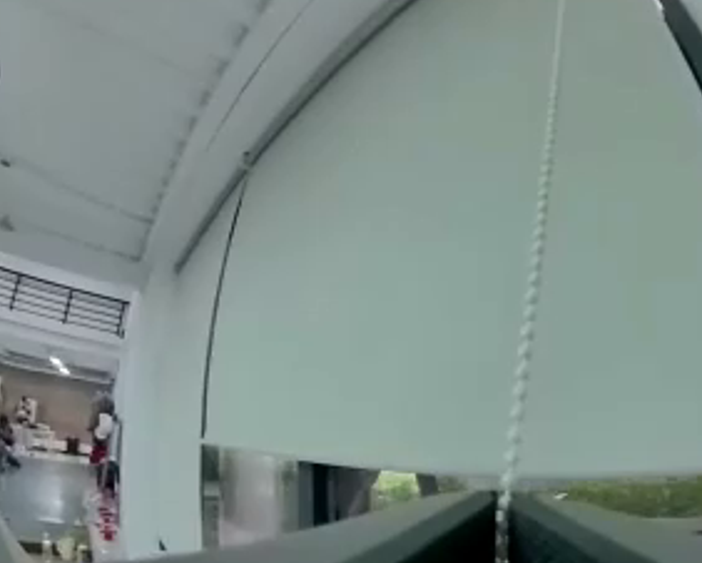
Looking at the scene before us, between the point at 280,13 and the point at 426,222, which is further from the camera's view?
the point at 280,13

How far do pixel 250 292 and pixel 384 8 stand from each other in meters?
1.00

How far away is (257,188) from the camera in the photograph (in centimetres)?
166.6

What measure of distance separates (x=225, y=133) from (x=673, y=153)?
1.99 meters

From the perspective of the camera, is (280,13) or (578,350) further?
(280,13)

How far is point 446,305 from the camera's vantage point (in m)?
0.51

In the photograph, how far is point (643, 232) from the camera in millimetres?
302

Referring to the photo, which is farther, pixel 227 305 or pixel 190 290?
pixel 190 290

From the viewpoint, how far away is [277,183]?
141.8cm

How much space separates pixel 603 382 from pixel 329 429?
501 millimetres

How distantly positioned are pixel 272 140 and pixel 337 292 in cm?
121.1

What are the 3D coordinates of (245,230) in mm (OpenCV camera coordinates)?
(-425, -202, 1600)

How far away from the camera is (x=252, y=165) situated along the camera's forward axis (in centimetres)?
193.1

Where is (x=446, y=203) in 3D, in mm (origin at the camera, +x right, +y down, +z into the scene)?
(145, -127, 583)

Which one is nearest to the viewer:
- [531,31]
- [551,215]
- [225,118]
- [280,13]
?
[551,215]

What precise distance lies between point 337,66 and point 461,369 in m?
1.29

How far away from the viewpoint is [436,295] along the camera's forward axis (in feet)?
1.76

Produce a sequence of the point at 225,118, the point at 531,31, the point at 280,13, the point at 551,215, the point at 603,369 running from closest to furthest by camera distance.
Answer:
the point at 603,369, the point at 551,215, the point at 531,31, the point at 280,13, the point at 225,118

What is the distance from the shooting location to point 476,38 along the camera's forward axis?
26.99 inches

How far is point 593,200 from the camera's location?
1.191 ft

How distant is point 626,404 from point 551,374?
0.289 feet

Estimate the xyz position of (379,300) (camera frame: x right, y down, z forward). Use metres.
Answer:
(0.047, 0.031, 0.653)

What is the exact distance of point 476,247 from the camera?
49.7 centimetres
